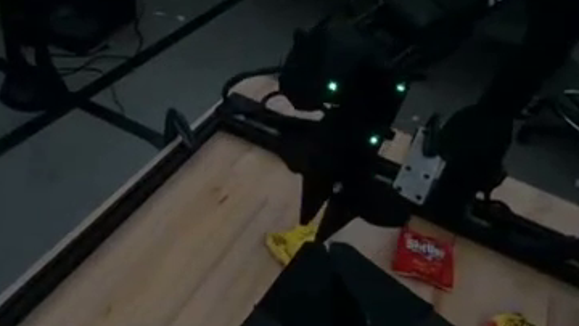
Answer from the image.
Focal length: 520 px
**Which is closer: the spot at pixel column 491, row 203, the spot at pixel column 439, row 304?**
spot at pixel column 439, row 304

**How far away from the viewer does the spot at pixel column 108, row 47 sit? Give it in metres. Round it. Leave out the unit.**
2.5

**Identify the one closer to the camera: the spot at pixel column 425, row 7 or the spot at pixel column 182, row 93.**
spot at pixel column 425, row 7

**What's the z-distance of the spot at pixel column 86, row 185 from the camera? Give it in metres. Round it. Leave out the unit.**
1.8

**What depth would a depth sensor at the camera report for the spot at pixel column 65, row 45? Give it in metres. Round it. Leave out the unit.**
2.3

